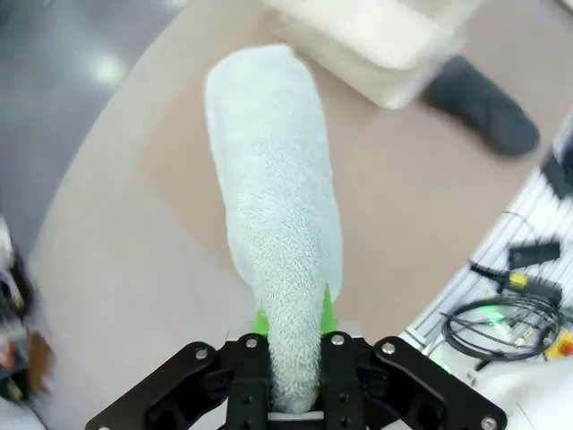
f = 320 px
Between pixel (167, 336) and the pale green-grey towel located at (273, 196), the one lying at greater depth is pixel (167, 336).
Of pixel (348, 359) and pixel (87, 256), the more remote from the camera is pixel (87, 256).
In camera coordinates, pixel (175, 81) has a depth of 1.54 m.
The distance between the lens and pixel (94, 65) is 1.69 m.
Between pixel (175, 242) and the pale green-grey towel located at (273, 196), the distance is 1.50 m.
From pixel (348, 359) to pixel (94, 65) it is 2.29 m.
From the lens, pixel (99, 300) is about 1.69 m away.
The range from the camera to pixel (175, 242) is 1.54 m.
